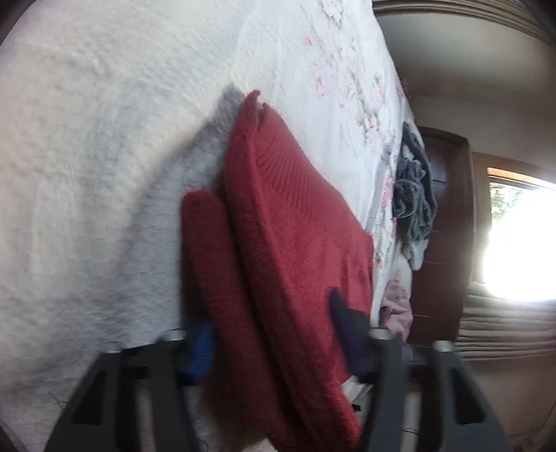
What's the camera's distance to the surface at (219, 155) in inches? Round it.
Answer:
approx. 5 inches
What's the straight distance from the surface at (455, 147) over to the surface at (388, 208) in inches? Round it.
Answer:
approx. 50 inches
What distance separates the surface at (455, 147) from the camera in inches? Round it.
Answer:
approx. 46 inches
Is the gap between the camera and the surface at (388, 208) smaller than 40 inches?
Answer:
yep
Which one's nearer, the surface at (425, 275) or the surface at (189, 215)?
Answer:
the surface at (189, 215)
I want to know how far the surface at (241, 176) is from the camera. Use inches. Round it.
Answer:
approx. 4 inches
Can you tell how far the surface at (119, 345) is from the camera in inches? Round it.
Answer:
approx. 3 inches
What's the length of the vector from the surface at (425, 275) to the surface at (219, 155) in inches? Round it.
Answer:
approx. 54 inches
